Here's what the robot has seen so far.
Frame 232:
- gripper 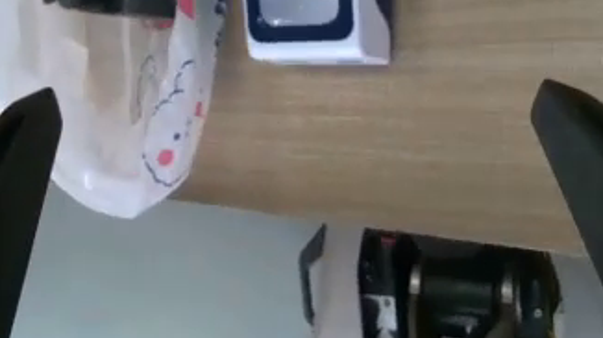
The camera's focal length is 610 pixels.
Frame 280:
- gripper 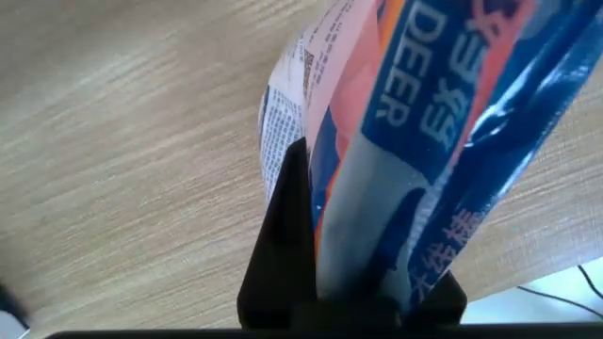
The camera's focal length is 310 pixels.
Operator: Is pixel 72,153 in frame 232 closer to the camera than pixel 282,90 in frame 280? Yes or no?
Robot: No
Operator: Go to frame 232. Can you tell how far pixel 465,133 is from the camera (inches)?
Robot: 16.2 in
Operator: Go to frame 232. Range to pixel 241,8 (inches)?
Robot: 19.6 in
